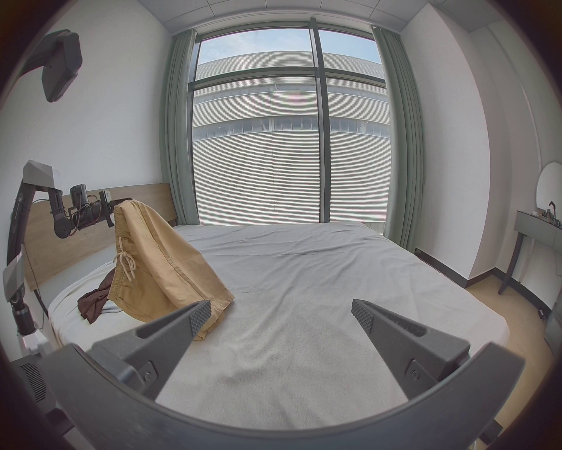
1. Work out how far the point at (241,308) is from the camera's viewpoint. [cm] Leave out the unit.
46
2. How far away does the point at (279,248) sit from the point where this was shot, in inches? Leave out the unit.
36
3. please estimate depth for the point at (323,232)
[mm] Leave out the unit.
1193
